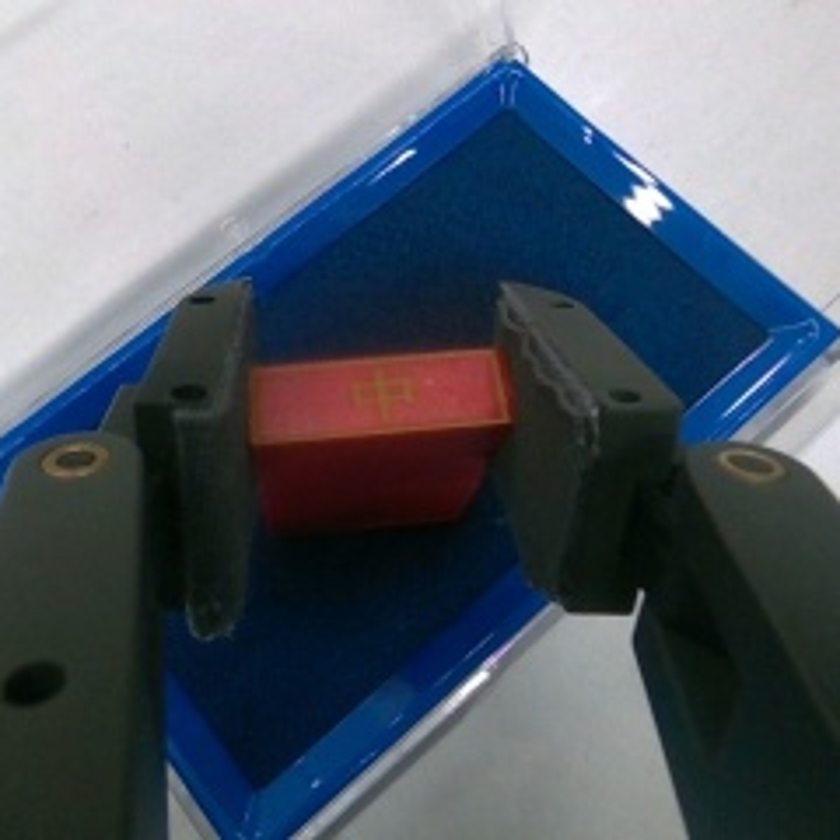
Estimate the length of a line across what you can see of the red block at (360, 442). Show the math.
Actual span ~ 3.1 cm
Edges: (254, 452), (509, 429)
Apparent span = sqrt((509 - 254)**2 + (452 - 429)**2) = 256 px
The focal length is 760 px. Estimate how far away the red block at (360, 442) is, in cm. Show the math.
Distance = focal length * actual span / apparent span = 760 * 3.1 / 256 = 9.2 cm
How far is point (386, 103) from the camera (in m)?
0.17
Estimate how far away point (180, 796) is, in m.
0.13
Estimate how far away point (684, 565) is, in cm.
7.2
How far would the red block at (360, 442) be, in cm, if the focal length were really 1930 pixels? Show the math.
Distance = focal length * actual span / apparent span = 1930 * 3.1 / 256 = 23.4 cm
